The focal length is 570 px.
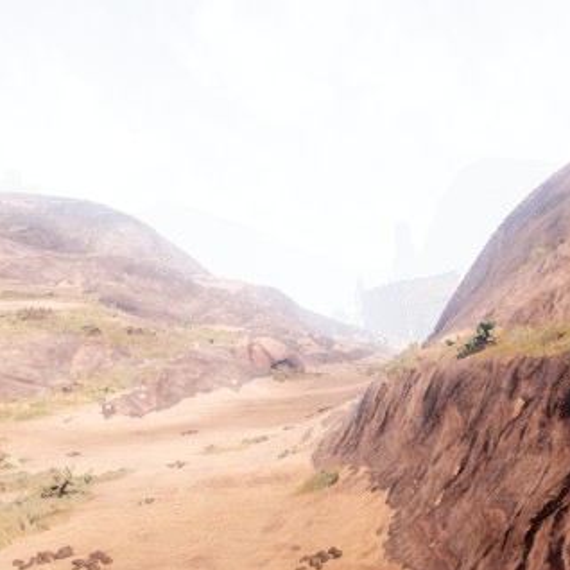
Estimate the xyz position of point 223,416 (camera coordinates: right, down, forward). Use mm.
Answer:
(-2578, 5970, 25887)

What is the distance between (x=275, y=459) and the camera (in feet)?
45.3

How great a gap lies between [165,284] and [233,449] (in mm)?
47935

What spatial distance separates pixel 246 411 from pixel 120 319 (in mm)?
19728

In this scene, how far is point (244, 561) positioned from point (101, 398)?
2265cm

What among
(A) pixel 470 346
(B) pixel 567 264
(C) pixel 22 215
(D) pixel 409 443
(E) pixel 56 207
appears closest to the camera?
(D) pixel 409 443

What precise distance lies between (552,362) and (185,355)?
103 ft

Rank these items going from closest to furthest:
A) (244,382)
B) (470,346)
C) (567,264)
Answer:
(470,346) → (567,264) → (244,382)

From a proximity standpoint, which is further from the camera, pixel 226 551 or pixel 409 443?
pixel 409 443

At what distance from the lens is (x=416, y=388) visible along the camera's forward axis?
10.8 meters

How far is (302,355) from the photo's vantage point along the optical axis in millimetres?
50946

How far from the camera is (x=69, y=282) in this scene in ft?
191

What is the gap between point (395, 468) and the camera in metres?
8.81

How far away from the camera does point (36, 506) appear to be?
13.0 metres

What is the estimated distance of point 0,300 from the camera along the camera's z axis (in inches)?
1843

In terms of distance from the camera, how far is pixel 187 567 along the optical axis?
8.01 meters

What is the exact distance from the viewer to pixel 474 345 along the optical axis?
9.97m

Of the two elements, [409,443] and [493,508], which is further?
[409,443]

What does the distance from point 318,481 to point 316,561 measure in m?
3.25

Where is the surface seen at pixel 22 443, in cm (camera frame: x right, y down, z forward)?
(-927, 597, 2259)

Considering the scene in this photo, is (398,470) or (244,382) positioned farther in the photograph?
(244,382)

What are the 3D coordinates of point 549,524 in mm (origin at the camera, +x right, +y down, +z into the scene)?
(2316, 2114, 4503)

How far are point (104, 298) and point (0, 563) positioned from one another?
46668 millimetres
